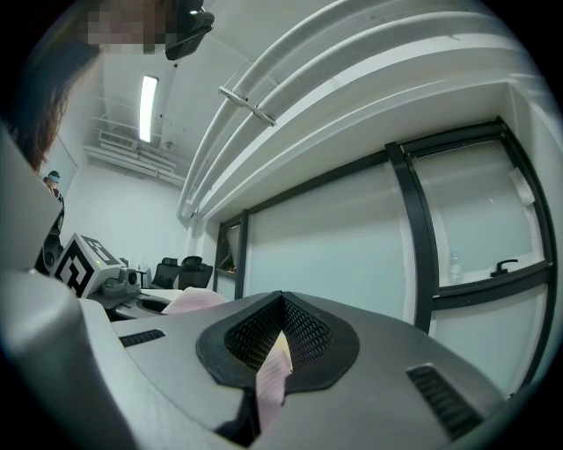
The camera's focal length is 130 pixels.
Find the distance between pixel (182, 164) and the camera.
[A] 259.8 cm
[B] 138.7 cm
[A]
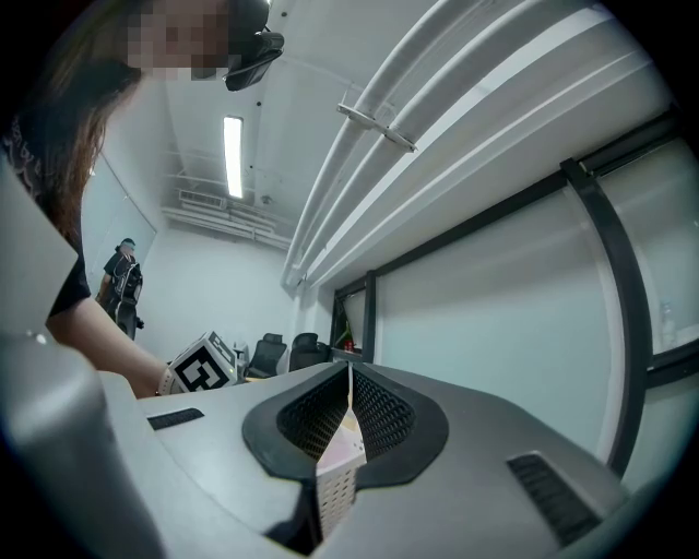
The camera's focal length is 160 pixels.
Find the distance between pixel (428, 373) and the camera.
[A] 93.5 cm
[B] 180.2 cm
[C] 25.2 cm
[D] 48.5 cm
[A]
